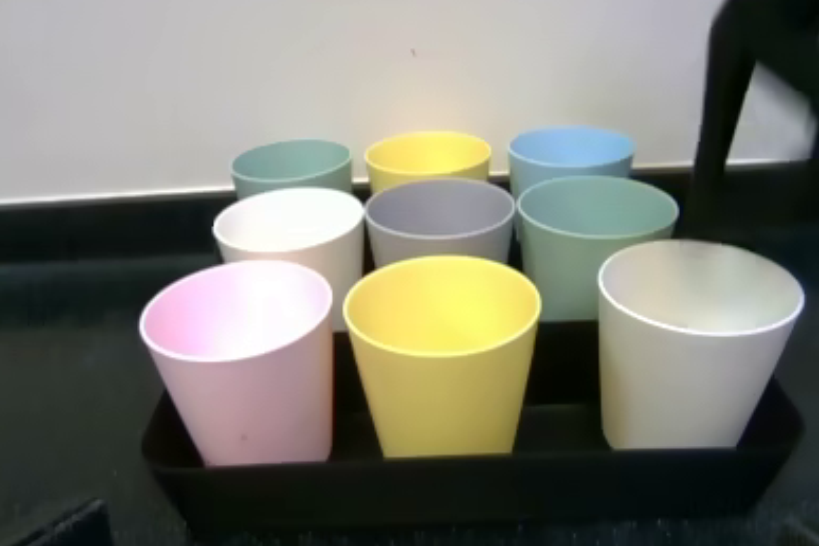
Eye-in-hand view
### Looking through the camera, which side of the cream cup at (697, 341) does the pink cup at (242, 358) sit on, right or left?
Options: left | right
left

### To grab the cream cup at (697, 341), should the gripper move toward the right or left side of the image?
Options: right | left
right

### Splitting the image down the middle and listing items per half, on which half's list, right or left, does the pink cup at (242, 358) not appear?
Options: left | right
right

